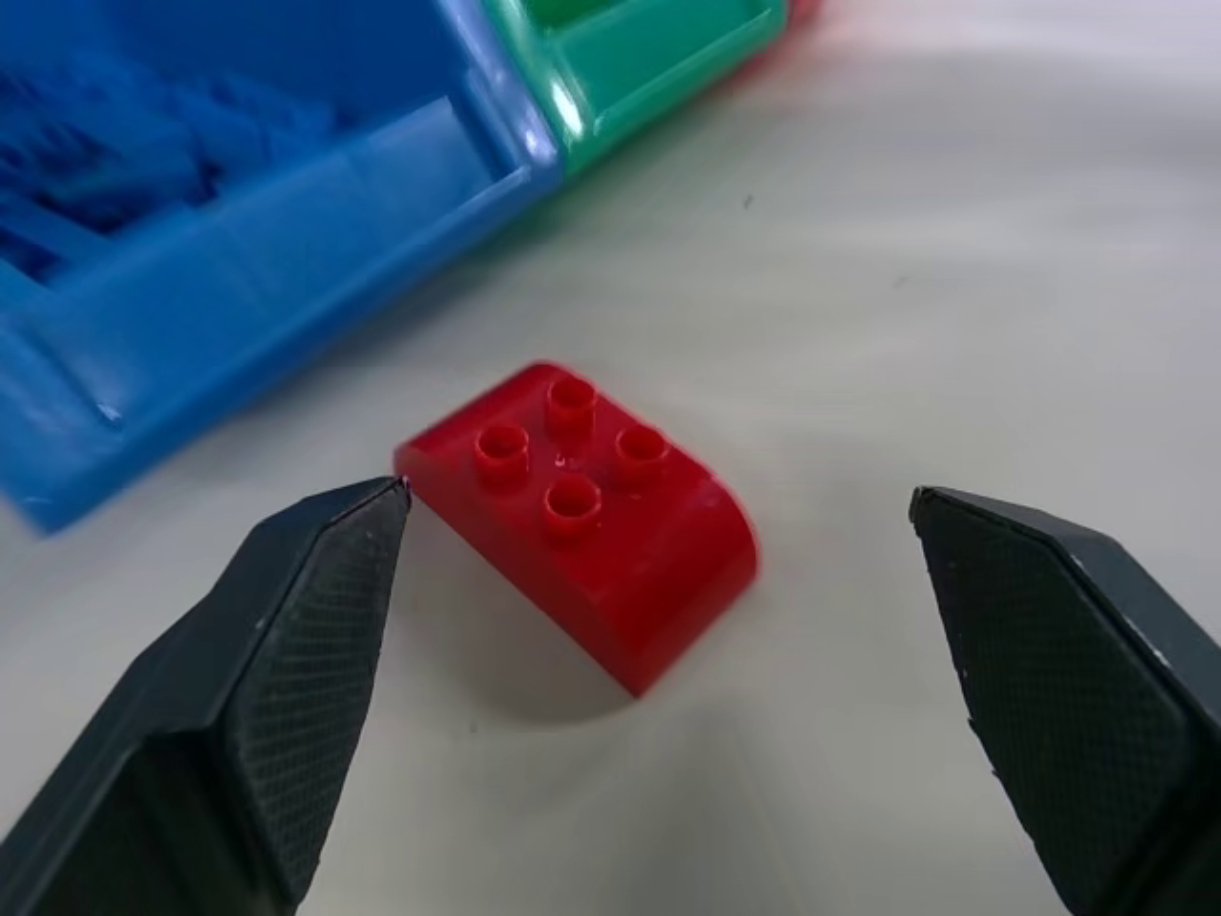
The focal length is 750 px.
* **the red block @ (617, 533) aperture needed:** 3.4 cm.
* **the red block @ (617, 533) length:** 5.5 cm.
* **farther item, the green block @ (607, 65) vs the red block @ (617, 533):** The green block.
